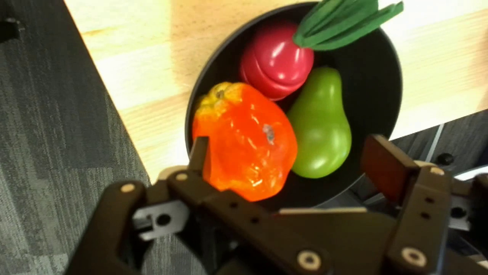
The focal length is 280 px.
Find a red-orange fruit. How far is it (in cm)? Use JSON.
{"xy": [248, 141], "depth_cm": 17.5}
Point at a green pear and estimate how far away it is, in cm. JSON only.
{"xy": [322, 130], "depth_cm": 23.6}
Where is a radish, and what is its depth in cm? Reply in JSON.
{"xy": [280, 57], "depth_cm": 19.6}
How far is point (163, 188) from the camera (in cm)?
10.9
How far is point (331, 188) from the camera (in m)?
0.255
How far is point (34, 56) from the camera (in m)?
0.851
